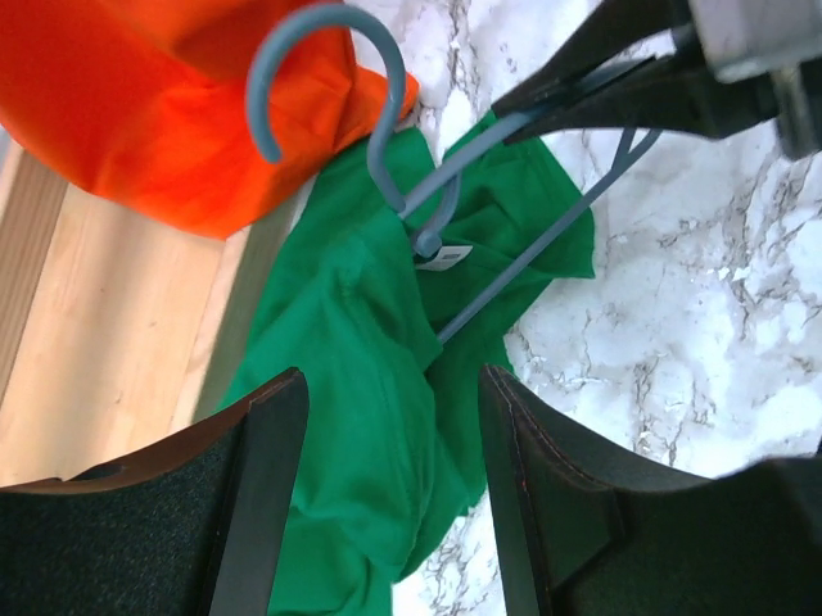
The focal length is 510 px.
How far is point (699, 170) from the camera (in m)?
0.34
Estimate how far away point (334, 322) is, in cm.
21.3
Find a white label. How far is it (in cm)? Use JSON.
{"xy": [446, 259], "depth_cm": 30.4}
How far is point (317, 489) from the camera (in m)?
0.23
